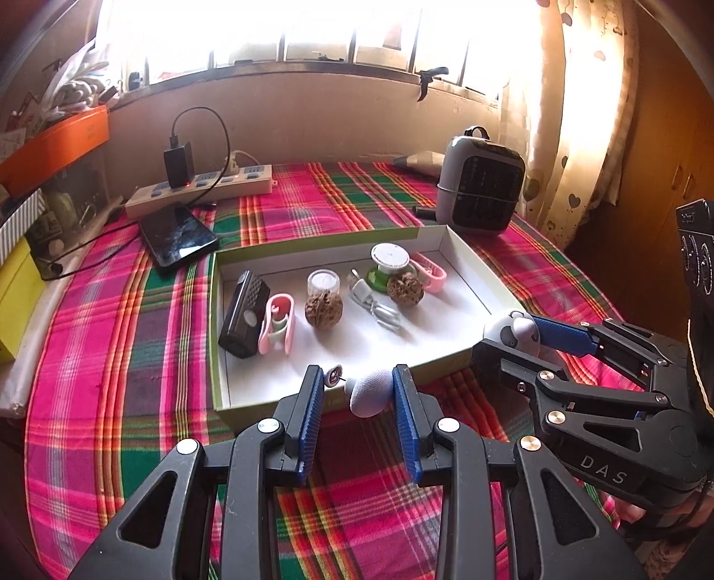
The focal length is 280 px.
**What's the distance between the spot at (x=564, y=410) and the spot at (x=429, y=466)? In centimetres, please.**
About 6.4 cm.

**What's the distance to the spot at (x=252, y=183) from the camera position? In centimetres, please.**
About 36.0 cm.

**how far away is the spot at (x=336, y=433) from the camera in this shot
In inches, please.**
6.2 in.

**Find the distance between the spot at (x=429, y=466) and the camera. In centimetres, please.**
6.6 cm from the camera.

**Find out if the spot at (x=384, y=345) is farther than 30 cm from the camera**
no

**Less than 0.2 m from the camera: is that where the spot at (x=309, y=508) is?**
yes

